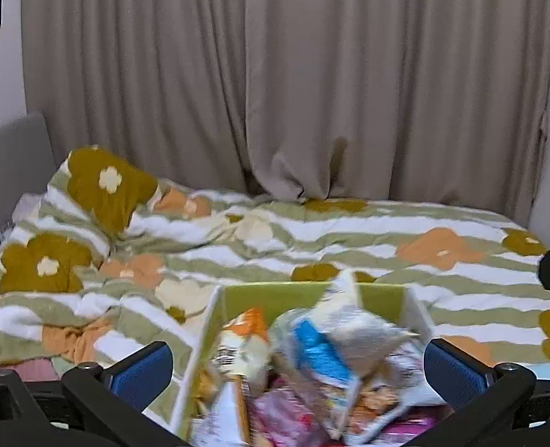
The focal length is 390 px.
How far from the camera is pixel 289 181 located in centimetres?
148.0

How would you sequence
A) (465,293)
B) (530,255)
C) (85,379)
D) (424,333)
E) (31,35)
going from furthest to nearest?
(31,35), (530,255), (465,293), (424,333), (85,379)

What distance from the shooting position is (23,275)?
0.875 m

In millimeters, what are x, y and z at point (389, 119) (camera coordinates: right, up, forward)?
(438, 407, 1434)

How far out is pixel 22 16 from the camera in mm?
1215

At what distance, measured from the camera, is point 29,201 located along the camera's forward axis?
1.187m

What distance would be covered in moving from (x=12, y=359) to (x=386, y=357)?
2.423ft

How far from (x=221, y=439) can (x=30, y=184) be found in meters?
1.409

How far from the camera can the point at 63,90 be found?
138.2cm

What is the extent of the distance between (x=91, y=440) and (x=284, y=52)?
1.412 metres

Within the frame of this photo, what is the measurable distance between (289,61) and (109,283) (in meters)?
0.955

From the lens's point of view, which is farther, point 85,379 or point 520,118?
point 520,118

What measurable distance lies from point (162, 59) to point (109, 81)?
23.6 cm

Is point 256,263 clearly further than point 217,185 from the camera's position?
No

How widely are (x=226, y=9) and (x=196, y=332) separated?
3.590ft

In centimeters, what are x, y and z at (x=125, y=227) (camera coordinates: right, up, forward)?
(-46.5, -0.7, 115.7)

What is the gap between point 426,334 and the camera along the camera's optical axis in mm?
413

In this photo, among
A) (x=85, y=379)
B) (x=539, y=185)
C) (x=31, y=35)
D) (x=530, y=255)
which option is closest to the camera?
(x=85, y=379)

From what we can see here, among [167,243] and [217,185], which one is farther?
[217,185]

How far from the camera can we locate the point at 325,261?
1114 mm

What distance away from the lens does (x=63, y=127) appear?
4.764 ft

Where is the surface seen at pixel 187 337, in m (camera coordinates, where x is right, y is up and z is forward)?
(-0.184, -0.234, 0.776)

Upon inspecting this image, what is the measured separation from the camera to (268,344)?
0.360m
